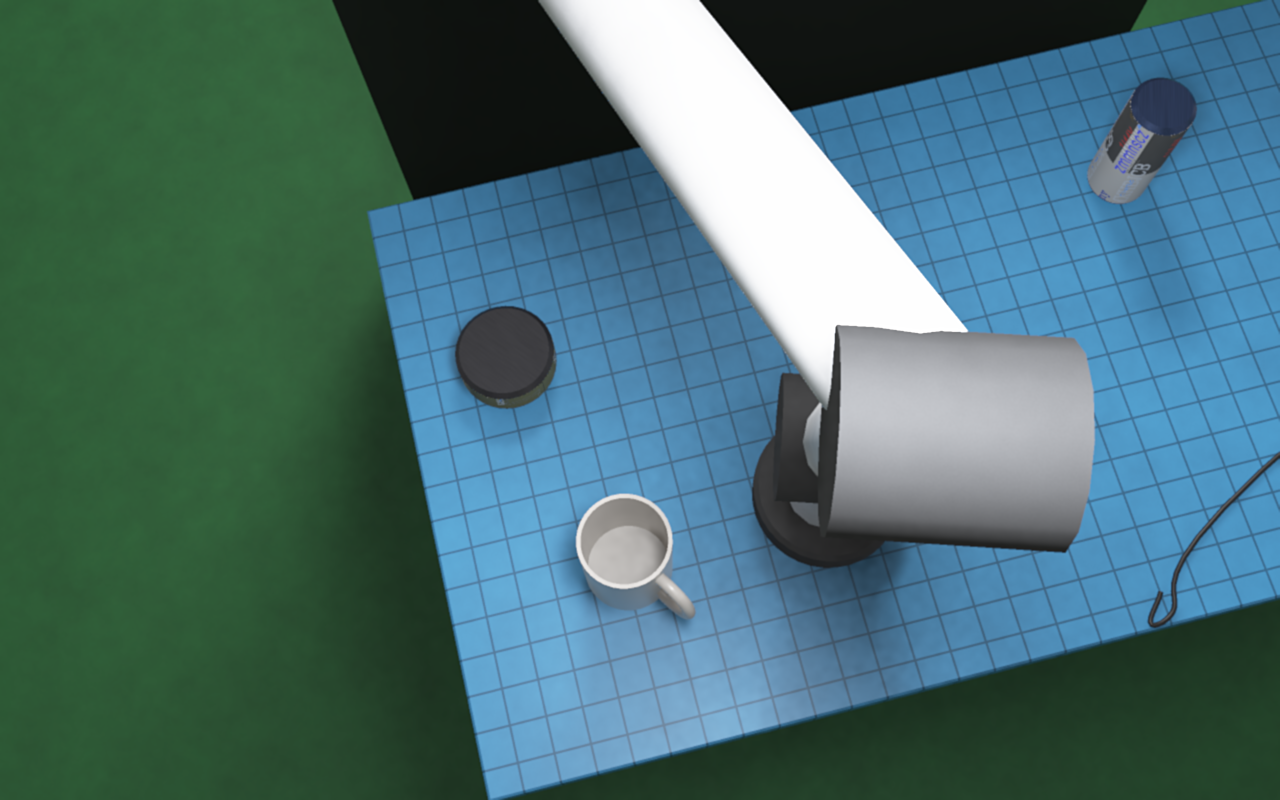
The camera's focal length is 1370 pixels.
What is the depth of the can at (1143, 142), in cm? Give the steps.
Real size ≈ 5.3 cm
Edges: (1115, 122), (1166, 159)
Size in the image = √((1166 - 1115)² + (159 - 122)²) = 63 px
Distance from the camera = focal length · real size / size in the image = 1370 · 5.3 / 63 = 115.3 cm
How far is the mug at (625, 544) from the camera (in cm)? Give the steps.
Real size ≈ 9.5 cm
Edges: (610, 496), (644, 606)
Size in the image = √((644 - 610)² + (606 - 496)²) = 115 px
Distance from the camera = focal length · real size / size in the image = 1370 · 9.5 / 115 = 113.2 cm
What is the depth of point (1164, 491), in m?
1.155
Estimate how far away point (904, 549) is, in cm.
114.6
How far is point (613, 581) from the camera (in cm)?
113.9
